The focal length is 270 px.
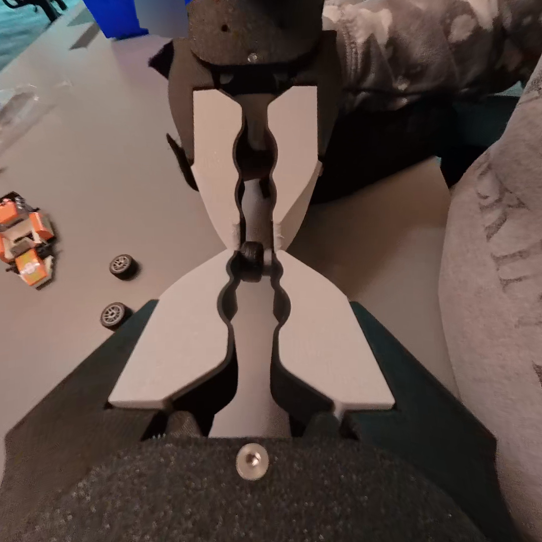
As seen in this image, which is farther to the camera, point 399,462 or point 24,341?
point 24,341

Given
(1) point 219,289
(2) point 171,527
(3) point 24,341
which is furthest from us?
(3) point 24,341

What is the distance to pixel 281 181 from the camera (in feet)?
0.468

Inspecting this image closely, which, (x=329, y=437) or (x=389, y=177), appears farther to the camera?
(x=389, y=177)

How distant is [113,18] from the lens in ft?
1.717

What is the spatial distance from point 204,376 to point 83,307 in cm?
20.6

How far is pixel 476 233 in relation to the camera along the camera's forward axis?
0.172 metres

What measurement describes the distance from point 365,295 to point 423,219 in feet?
0.272

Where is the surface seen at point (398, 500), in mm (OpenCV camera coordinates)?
(21, 38, 45)

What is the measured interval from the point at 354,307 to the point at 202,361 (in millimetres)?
53

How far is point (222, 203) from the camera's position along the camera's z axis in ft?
0.464

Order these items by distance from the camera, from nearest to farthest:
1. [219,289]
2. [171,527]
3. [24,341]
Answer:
[171,527] < [219,289] < [24,341]

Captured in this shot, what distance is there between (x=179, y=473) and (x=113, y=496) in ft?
0.035

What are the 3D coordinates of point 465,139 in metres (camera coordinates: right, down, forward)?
(0.211, -0.144, 0.311)

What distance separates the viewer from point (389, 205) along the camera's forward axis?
0.761ft

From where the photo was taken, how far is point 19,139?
381mm

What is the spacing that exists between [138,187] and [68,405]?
27.7 cm

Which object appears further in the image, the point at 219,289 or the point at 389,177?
the point at 389,177

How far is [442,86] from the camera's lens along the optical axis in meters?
0.261

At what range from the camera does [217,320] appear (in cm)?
8.4

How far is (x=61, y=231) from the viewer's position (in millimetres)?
268

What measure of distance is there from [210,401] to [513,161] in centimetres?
20.3

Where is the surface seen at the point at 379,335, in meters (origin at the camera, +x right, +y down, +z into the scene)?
(0.032, 0.019, 0.084)
